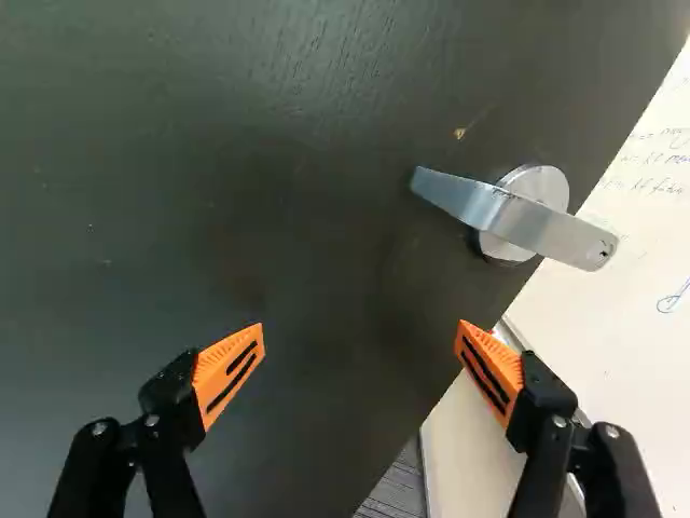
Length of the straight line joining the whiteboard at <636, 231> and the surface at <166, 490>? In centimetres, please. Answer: About 85.8 cm.
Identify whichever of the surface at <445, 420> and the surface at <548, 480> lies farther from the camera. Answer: The surface at <445, 420>.
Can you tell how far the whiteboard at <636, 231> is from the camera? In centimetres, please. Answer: About 56.5 cm.
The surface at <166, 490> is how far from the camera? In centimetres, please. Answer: About 7.9 cm.
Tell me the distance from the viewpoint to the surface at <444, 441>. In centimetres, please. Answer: About 100.6 cm.
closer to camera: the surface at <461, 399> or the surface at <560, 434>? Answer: The surface at <560, 434>.
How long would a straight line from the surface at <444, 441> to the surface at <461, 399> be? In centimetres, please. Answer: About 17.6 cm.
